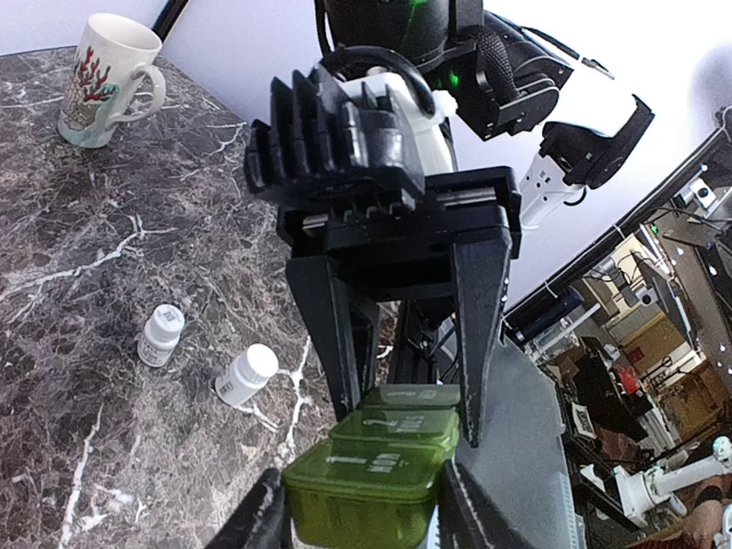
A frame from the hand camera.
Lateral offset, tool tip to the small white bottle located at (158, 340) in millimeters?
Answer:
Relative to the jaws, the side-to-side position of the small white bottle located at (158, 340) is 151 mm left.
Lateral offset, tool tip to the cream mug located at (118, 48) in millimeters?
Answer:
Relative to the jaws, the side-to-side position of the cream mug located at (118, 48) is 236 mm left.
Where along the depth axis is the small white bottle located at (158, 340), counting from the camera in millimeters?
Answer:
Relative to the camera, the small white bottle located at (158, 340) sits at a depth of 266 mm.
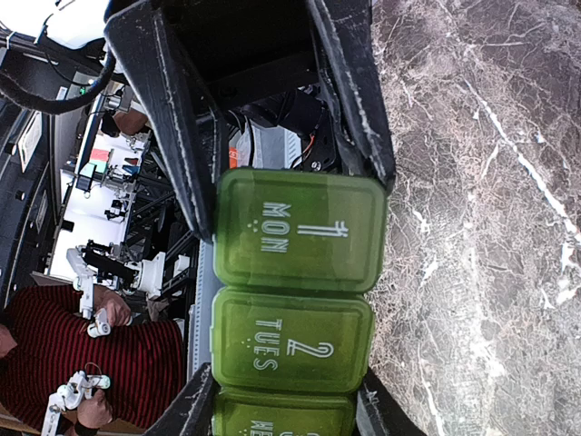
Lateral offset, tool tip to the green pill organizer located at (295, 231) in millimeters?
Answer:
Relative to the jaws, the side-to-side position of the green pill organizer located at (295, 231) is 3 mm right.
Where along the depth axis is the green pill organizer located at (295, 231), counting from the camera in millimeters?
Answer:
Relative to the camera, the green pill organizer located at (295, 231) sits at a depth of 72 mm.
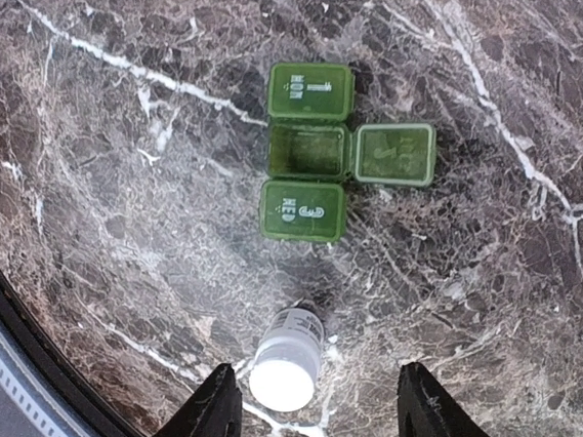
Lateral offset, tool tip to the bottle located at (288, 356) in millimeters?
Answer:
Relative to the jaws, the side-to-side position of the bottle located at (288, 356) is 13 mm left.
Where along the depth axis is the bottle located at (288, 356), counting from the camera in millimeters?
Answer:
Relative to the camera, the bottle located at (288, 356) sits at a depth of 142 mm.
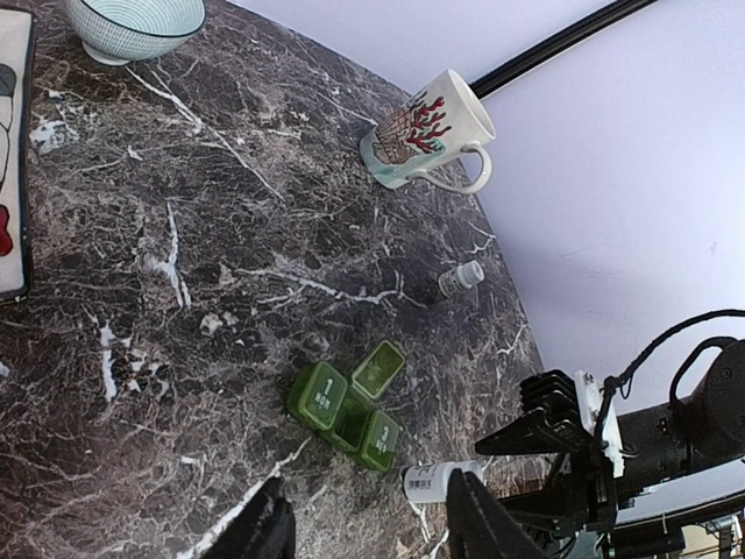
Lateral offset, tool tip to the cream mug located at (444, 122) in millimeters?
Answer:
Relative to the jaws, the side-to-side position of the cream mug located at (444, 122) is 78 mm right.
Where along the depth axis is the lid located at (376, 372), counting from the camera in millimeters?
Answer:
Relative to the camera, the lid located at (376, 372) sits at a depth of 279 mm.
